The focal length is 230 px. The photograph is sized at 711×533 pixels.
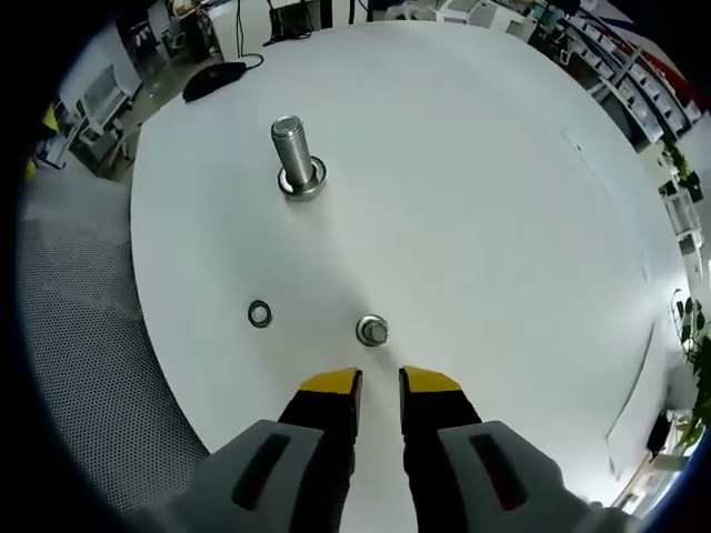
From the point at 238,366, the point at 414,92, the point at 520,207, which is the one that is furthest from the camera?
the point at 414,92

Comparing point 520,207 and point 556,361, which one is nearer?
point 556,361

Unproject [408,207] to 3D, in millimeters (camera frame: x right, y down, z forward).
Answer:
(30, -45, 174)

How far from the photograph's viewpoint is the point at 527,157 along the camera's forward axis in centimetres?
20.1

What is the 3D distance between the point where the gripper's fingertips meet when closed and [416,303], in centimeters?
4.5

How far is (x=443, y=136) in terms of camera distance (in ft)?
0.648

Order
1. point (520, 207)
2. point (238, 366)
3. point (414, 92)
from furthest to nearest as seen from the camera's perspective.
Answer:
point (414, 92), point (520, 207), point (238, 366)

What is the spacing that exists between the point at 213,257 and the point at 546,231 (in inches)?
11.62

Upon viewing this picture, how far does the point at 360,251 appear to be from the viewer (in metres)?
0.163

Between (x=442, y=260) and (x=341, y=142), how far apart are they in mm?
134

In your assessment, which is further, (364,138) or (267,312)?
(364,138)

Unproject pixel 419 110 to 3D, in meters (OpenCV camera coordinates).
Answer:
(0.053, -0.167, 0.207)

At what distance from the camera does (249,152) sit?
184mm

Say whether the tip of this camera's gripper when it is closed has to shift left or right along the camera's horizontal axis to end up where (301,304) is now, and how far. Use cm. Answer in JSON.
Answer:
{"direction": "left", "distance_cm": 5.7}

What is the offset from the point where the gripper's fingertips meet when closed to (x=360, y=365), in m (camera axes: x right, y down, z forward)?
(-0.017, 0.010, 0.015)

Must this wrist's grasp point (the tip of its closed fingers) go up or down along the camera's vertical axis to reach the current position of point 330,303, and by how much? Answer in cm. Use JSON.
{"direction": "up", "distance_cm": 3.0}

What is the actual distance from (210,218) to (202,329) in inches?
3.67

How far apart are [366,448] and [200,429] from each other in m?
0.138

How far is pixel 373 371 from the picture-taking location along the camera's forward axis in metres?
0.142

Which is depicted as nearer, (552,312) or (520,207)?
(552,312)

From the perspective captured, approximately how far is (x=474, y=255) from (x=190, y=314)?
0.229 metres

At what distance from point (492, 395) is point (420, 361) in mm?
68

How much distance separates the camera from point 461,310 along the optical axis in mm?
155

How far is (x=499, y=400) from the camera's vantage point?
0.137m

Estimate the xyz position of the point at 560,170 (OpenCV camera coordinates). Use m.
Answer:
(0.241, -0.121, 0.203)

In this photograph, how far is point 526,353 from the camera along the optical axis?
5.80 inches

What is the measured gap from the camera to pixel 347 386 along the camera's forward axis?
0.280 feet
